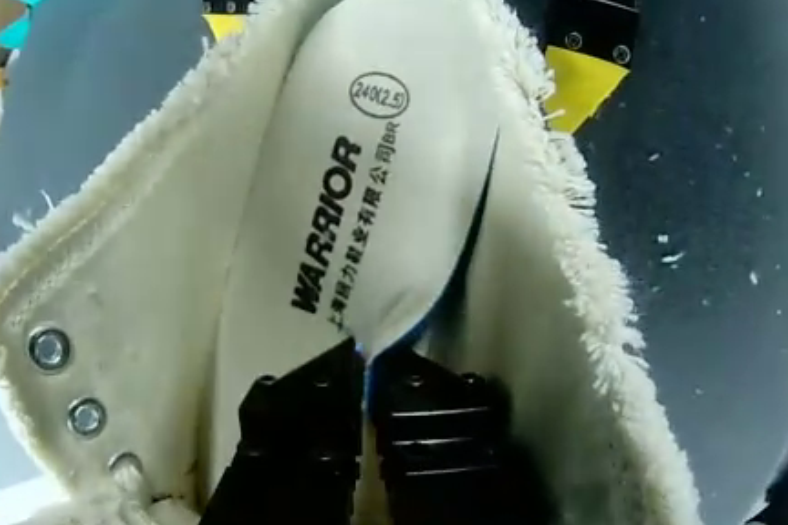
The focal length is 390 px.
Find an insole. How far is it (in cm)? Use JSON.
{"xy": [378, 143], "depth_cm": 9.9}
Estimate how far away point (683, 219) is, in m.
0.090
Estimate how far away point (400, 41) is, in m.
0.096
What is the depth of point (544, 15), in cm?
10.8
